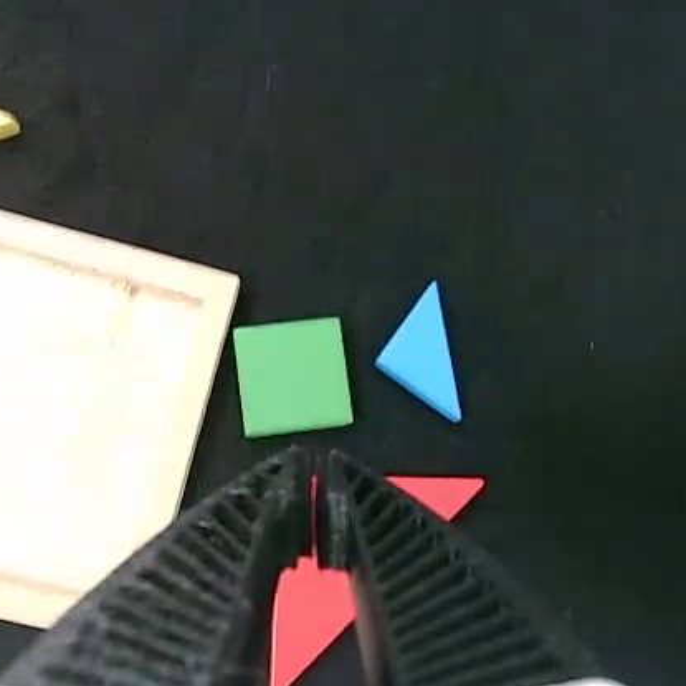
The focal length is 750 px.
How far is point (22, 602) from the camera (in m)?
0.227
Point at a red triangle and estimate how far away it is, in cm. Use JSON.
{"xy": [304, 622], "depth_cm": 23.6}
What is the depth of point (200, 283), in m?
0.250
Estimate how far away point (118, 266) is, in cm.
24.8
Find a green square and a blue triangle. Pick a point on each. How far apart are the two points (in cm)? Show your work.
Green square: pixel (293, 376), depth ≈ 24.3 cm
Blue triangle: pixel (425, 354), depth ≈ 25.0 cm
Gap across the image ≈ 4.4 cm
Depth gap = 25.0 - 24.3 = 0.7 cm
Straight-line distance = √(gap across the image² + depth gap²) = √(4.4² + 0.7²) = 4.5 cm
